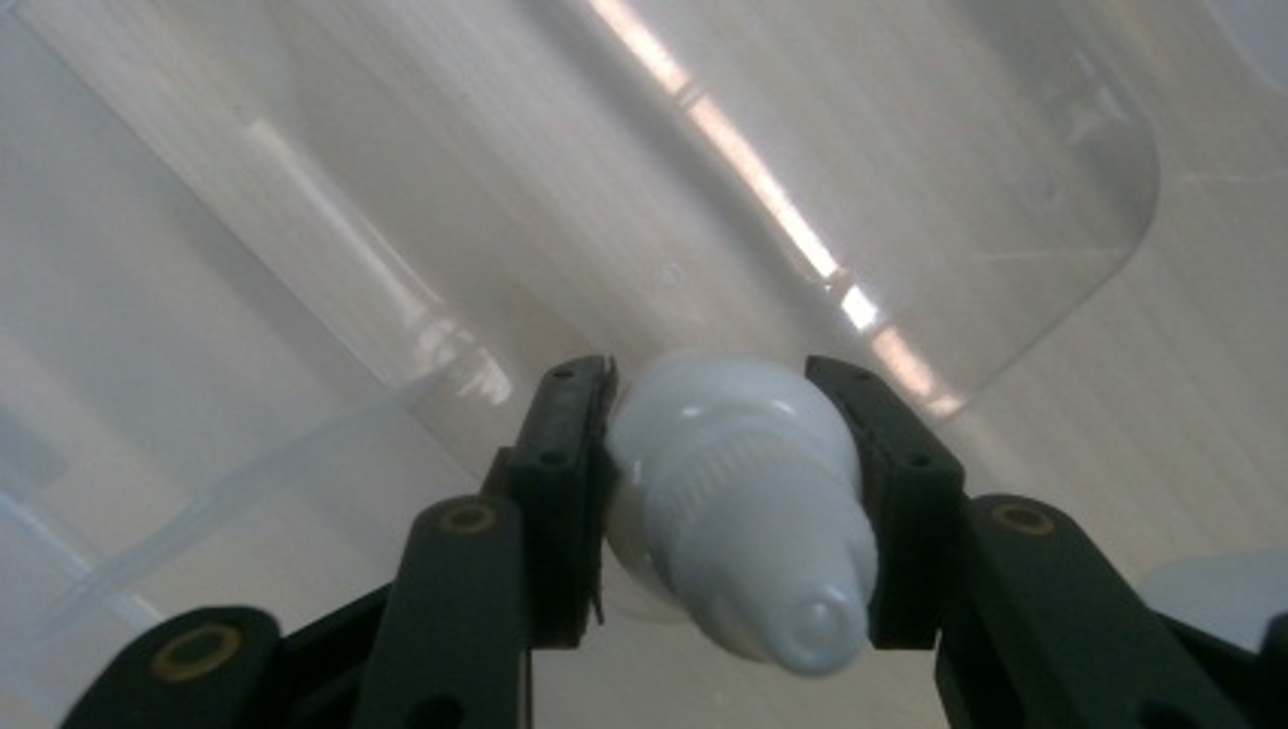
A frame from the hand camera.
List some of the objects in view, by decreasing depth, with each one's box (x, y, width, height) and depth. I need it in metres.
- white plastic object: [1139, 547, 149, 106], 0.182 m
- clear plastic container: [0, 0, 1157, 726], 0.156 m
- white plastic object: [608, 352, 270, 322], 0.082 m

